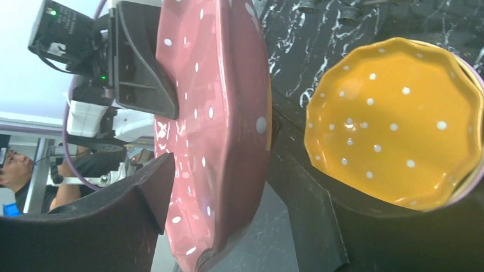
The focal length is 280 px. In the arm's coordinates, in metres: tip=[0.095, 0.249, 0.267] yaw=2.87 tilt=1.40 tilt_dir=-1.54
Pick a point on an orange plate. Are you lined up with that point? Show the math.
Orange plate: at (395, 108)
Spot straight below the gripper: (437, 182)
Offset right in the picture ~ -0.020 m
Offset up in the picture ~ 0.083 m
Picture right, in the arm's axes = (cos(yaw), sin(yaw)) = (cos(2.87), sin(2.87)) = (-0.963, 0.268)
Picture up, in the arm's axes = (-sin(yaw), cos(yaw)) = (-0.268, -0.963)
Move = offset right * picture right + offset up * picture up = -0.020 * (-0.963, 0.268) + 0.083 * (-0.268, -0.963) = (-0.003, -0.085) m
New position = tip + move = (0.095, 0.249) + (-0.003, -0.085) = (0.092, 0.164) m
Length of the move = sqrt((-0.003)**2 + (-0.085)**2) = 0.085 m
Lined up (within 0.02 m)? 0.085 >= 0.02, so no
